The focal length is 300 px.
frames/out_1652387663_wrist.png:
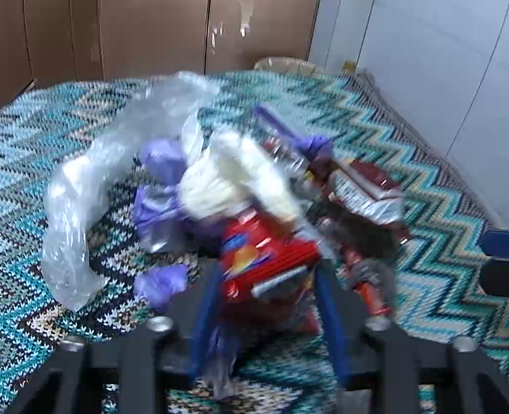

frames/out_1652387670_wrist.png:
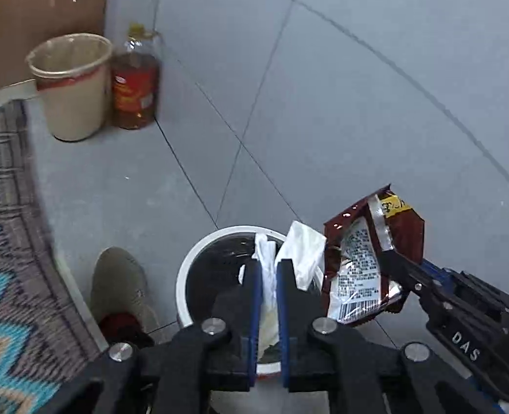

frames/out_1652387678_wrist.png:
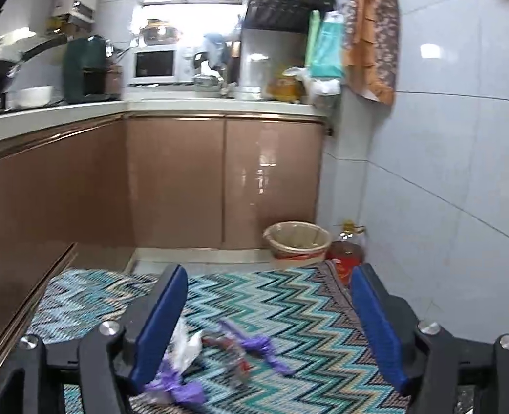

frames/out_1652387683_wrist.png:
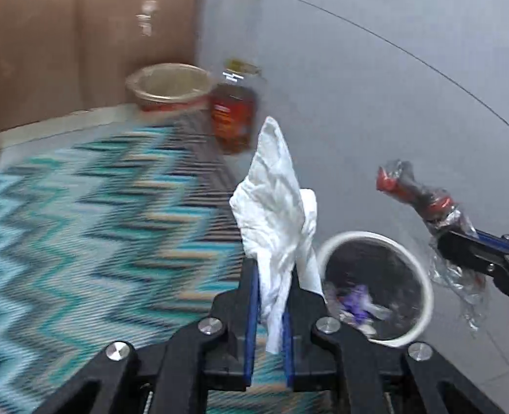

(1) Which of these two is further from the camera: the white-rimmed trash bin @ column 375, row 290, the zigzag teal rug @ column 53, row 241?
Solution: The white-rimmed trash bin.
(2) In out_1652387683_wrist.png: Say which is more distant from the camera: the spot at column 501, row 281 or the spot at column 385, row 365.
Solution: The spot at column 501, row 281.
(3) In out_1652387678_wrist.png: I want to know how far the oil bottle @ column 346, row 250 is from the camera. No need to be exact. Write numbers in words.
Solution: One hundred twenty-one centimetres.
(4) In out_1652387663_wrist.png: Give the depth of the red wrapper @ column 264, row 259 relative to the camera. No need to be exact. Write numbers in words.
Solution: Eleven centimetres.
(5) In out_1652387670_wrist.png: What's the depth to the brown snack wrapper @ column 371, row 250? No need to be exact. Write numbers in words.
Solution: Twenty-one centimetres.
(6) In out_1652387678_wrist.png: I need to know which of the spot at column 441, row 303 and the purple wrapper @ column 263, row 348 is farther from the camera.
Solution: The spot at column 441, row 303.
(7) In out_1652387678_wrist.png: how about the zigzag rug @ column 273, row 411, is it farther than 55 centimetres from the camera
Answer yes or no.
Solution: No.
